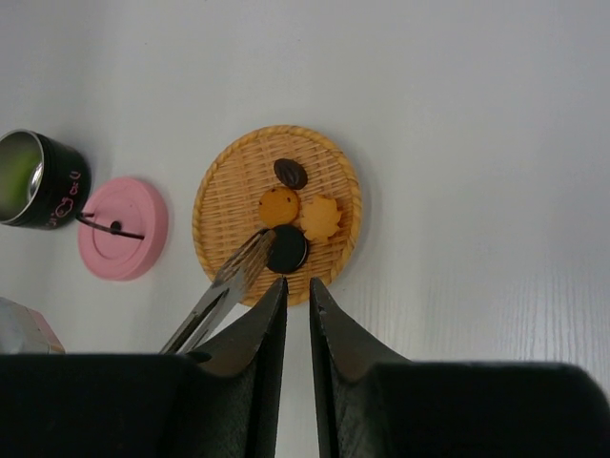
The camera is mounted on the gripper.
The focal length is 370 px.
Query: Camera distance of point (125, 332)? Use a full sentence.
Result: The range from the camera to point (125, 332) is 427 mm.
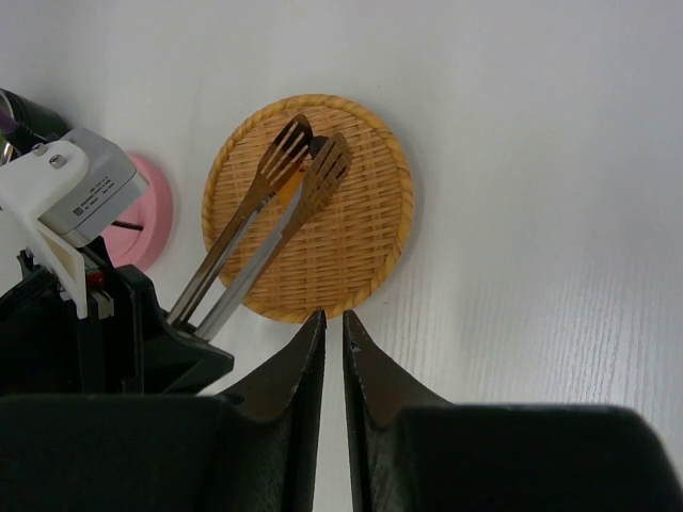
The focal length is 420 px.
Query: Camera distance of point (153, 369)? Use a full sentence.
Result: The range from the camera to point (153, 369) is 228 mm.
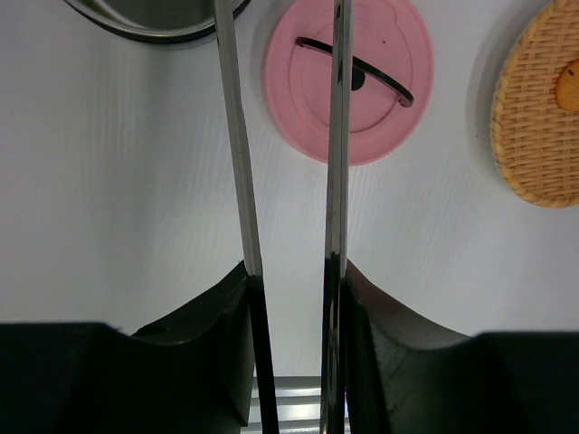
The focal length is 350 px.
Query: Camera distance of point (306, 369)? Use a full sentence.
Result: The range from the camera to point (306, 369) is 330 mm.
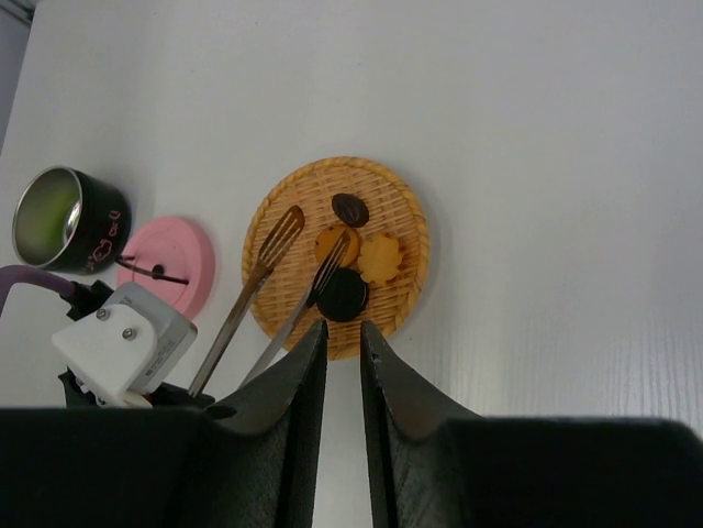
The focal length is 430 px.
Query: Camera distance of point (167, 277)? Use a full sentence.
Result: The range from the camera to point (167, 277) is 434 mm.
